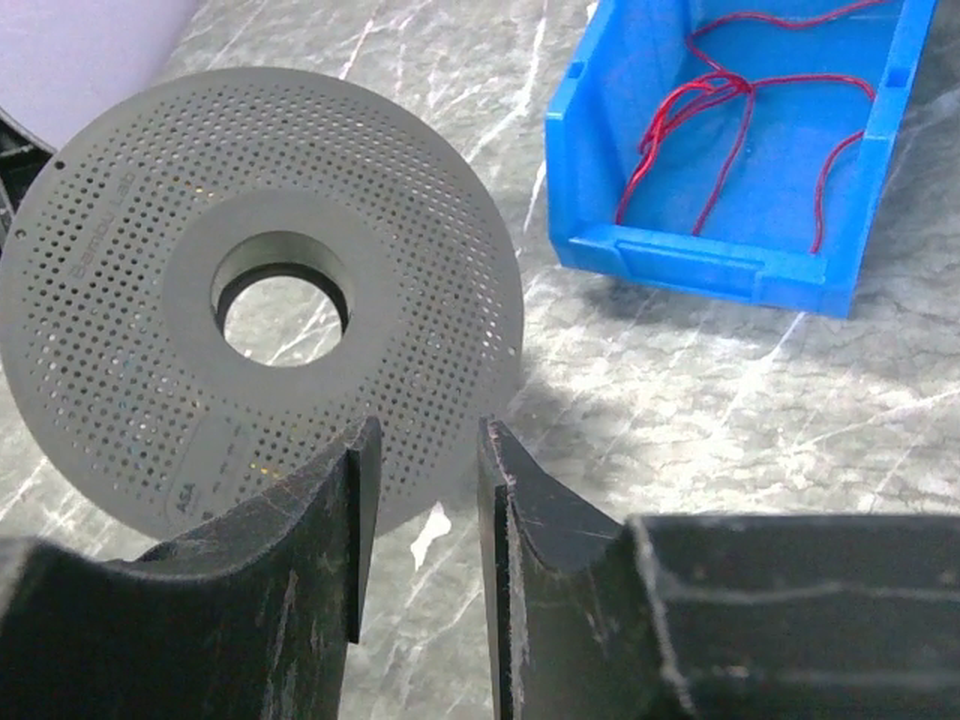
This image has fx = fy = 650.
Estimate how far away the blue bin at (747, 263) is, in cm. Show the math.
True size ≈ 15.1 cm
Edges: (553, 96), (889, 161)
Size in the image = √((889 − 553)² + (161 − 96)²) = 342 px
Distance from the camera = focal length × true size / size in the image = 650 × 15.1 / 342 = 28.7 cm
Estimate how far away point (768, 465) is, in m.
0.323
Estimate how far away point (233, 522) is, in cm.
8.7
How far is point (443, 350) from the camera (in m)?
0.259
